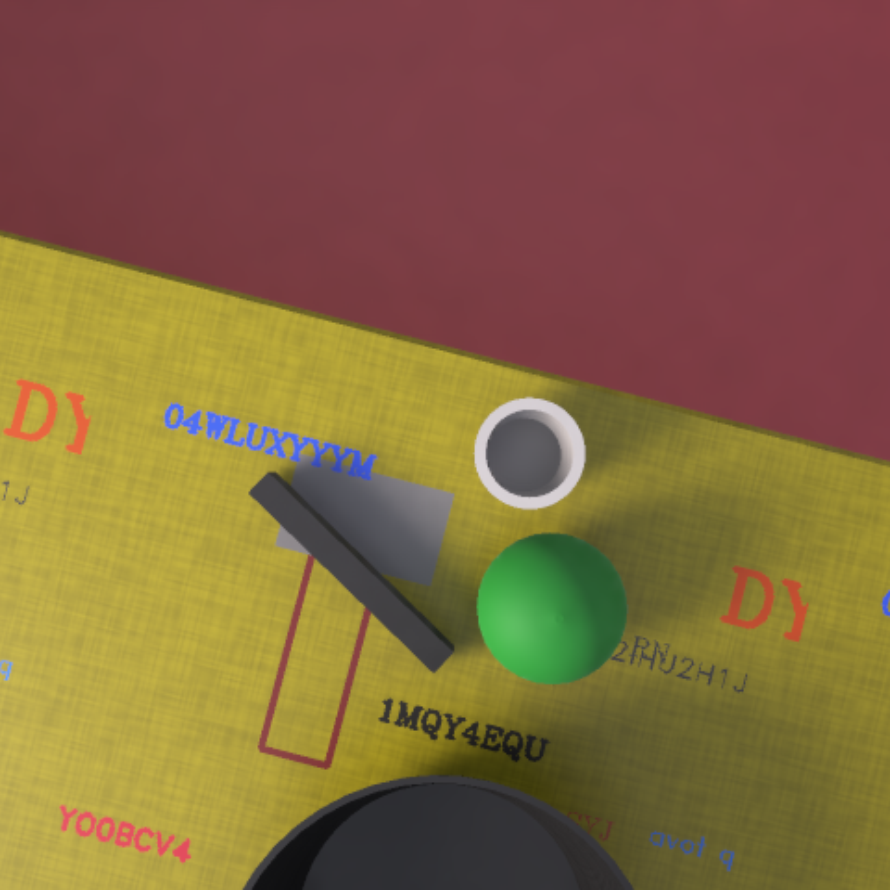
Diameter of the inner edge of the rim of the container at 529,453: 2.5 cm
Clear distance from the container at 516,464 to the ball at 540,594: 0.8 cm
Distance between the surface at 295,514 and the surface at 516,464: 6.8 cm
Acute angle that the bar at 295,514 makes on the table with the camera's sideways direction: 44 degrees
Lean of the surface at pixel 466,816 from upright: 90 degrees
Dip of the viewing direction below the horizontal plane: 88 degrees
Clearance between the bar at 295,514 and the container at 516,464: 4.2 cm
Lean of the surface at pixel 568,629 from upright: 79 degrees
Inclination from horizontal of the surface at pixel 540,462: 0 degrees
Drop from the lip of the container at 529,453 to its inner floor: 2.4 cm
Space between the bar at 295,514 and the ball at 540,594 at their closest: 1.1 cm
